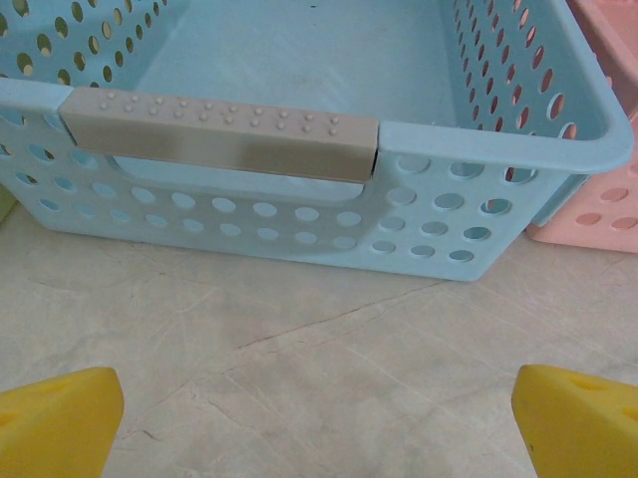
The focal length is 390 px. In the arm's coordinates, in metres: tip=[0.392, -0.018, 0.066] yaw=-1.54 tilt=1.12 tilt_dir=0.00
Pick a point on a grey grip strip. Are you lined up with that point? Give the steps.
Grey grip strip: pixel (220, 134)
Where the gripper would land if lowered vertically: (308, 434)
Gap right in the image ≈ -0.025 m
Gap up in the image ≈ 0.054 m
Image right, in the arm's axes = (cos(yaw), sin(yaw)) = (cos(-1.54), sin(-1.54)) = (0.031, -1.000)
Image up, in the arm's axes = (-sin(yaw), cos(yaw)) = (1.000, 0.031)
Move = gap right · image right + gap up · image up = -0.025 · (0.031, -1.000) + 0.054 · (1.000, 0.031) = (0.053, 0.027) m
Target = tip + move = (0.392, -0.018) + (0.053, 0.027) = (0.445, 0.009) m
Length of the move = √(0.053² + 0.027²) = 0.059 m
Lined up (within 0.02 m)? 0.059 ≥ 0.02, so no
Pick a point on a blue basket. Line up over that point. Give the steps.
Blue basket: pixel (498, 134)
Where the gripper would land if lowered vertically: (308, 434)
Gap right in the image ≈ 0.045 m
Gap up in the image ≈ 0.052 m
Image right, in the arm's axes = (cos(yaw), sin(yaw)) = (cos(-1.54), sin(-1.54)) = (0.031, -1.000)
Image up, in the arm's axes = (-sin(yaw), cos(yaw)) = (1.000, 0.031)
Move = gap right · image right + gap up · image up = 0.045 · (0.031, -1.000) + 0.052 · (1.000, 0.031) = (0.053, -0.043) m
Target = tip + move = (0.392, -0.018) + (0.053, -0.043) = (0.445, -0.061) m
Length of the move = √(0.053² + (-0.043)²) = 0.068 m
Lined up to begin with (within 0.02 m)? 0.068 ≥ 0.02, so no
